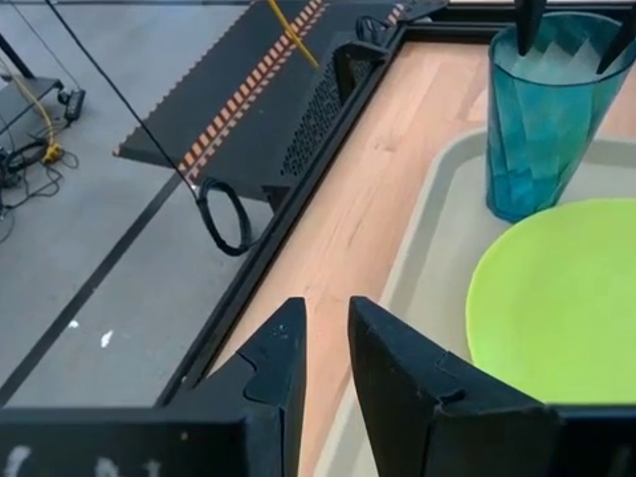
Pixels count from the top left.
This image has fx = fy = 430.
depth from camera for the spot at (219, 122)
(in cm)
203.5 cm

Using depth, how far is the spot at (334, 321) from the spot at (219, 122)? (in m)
1.836 m

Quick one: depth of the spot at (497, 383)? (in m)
0.063 m

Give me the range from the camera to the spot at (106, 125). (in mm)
2286 mm

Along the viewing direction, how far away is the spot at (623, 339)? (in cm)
32.0 cm

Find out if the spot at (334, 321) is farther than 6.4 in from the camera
yes

